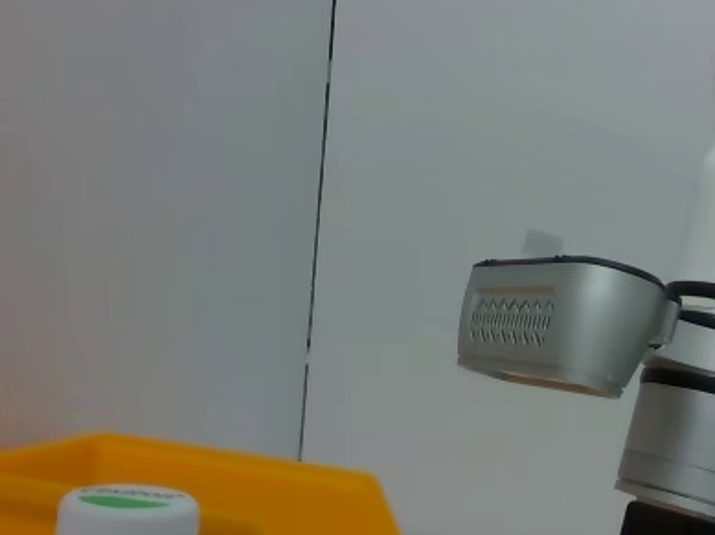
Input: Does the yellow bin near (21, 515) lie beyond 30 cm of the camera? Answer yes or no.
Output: yes
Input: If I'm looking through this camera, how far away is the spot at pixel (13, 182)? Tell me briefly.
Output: 62.1 cm from the camera.
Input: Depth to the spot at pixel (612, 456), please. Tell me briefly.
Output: Depth: 87.5 cm.
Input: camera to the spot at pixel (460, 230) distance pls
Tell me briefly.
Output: 92.1 cm.
